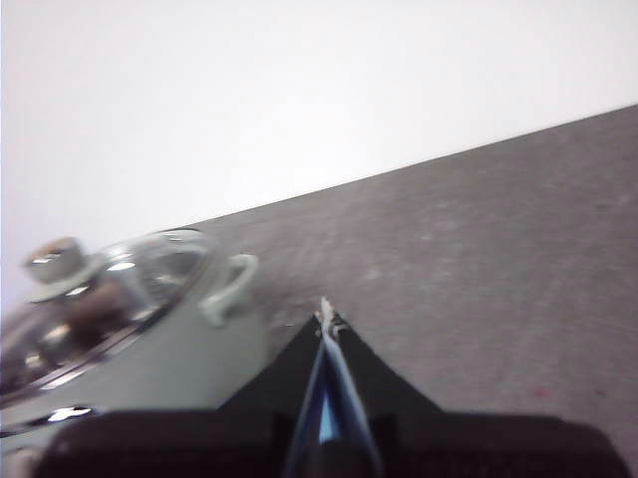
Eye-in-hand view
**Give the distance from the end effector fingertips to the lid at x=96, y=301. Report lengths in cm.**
The lid at x=96, y=301 is 32.6 cm away.

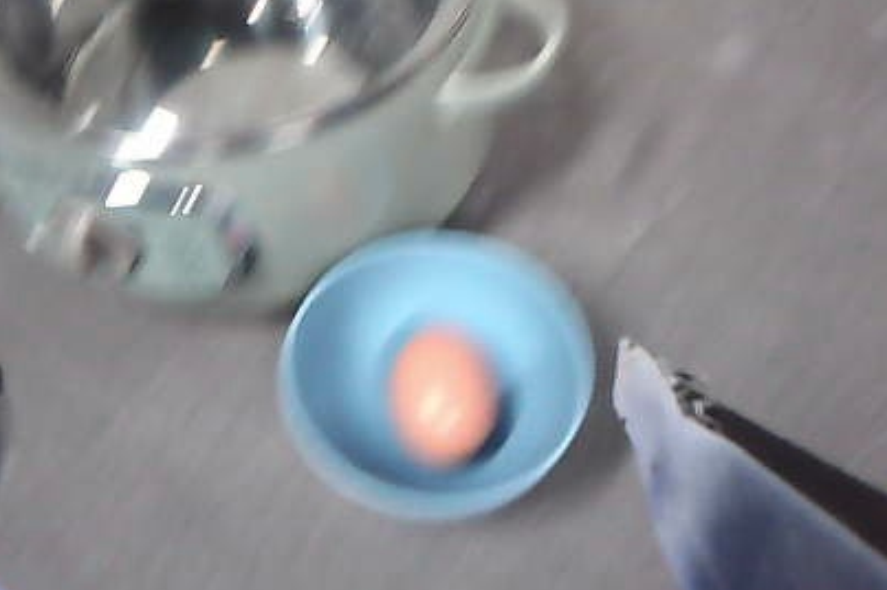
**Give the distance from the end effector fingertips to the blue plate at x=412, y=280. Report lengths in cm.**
The blue plate at x=412, y=280 is 29.0 cm away.

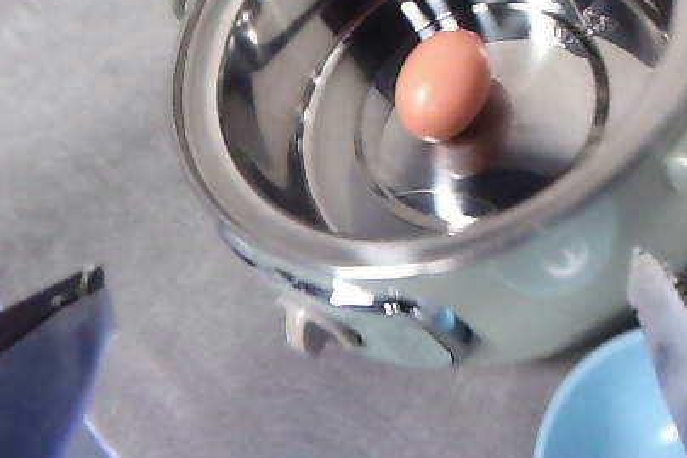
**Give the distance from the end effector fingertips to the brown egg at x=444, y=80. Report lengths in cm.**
The brown egg at x=444, y=80 is 22.9 cm away.

